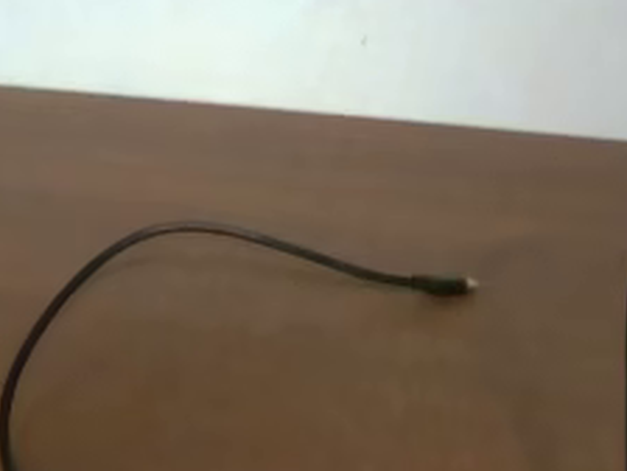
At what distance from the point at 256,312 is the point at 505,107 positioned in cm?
26.8

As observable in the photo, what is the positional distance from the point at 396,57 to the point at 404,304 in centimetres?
22.4

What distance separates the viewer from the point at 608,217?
527 mm

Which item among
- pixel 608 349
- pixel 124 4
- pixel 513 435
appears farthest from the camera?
pixel 124 4

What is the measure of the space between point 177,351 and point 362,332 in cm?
8.3

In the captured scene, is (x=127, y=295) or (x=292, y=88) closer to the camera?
(x=127, y=295)

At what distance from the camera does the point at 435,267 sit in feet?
1.55

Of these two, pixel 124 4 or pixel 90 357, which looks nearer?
pixel 90 357

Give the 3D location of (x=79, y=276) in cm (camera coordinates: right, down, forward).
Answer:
(-11.5, 2.0, 43.7)

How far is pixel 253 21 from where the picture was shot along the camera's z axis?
610 millimetres

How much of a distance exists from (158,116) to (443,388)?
0.31 m

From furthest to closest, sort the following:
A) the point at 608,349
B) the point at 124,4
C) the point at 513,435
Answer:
the point at 124,4 → the point at 608,349 → the point at 513,435

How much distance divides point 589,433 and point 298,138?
28.4cm

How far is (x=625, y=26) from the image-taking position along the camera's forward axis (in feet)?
1.92

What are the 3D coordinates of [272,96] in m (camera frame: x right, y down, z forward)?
(-0.030, -0.095, 0.635)

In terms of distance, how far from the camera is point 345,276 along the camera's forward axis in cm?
45.8

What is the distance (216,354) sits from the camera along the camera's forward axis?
39.4 centimetres

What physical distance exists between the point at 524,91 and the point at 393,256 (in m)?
0.19

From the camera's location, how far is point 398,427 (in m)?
0.36

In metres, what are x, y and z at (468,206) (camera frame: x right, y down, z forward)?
(0.081, -0.016, 0.531)

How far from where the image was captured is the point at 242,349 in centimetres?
40.0

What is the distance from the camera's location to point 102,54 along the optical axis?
2.086 feet

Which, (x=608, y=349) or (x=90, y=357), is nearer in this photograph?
(x=90, y=357)
